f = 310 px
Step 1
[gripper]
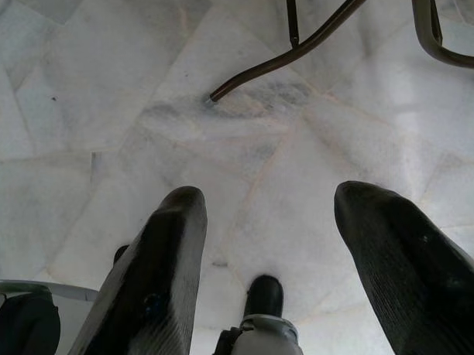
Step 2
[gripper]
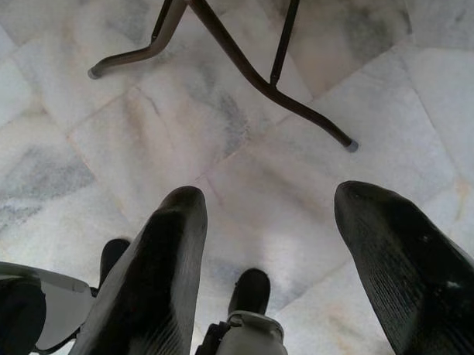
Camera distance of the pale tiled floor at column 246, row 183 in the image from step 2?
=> About 681mm.
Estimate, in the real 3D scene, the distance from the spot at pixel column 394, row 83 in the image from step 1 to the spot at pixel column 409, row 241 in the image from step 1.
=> It's about 733mm.
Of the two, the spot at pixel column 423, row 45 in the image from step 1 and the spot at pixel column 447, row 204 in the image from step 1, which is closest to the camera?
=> the spot at pixel column 423, row 45 in the image from step 1
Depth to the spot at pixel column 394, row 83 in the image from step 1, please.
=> 689mm or so.
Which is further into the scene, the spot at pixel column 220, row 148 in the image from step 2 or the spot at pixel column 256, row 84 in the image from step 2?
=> The spot at pixel column 220, row 148 in the image from step 2.
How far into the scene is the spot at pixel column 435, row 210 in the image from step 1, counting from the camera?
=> It's 631mm away.
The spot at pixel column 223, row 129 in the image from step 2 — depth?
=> Its depth is about 704mm.
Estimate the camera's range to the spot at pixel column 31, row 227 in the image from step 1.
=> It's 727mm away.
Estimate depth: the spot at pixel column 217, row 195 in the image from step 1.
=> Estimated at 686mm.
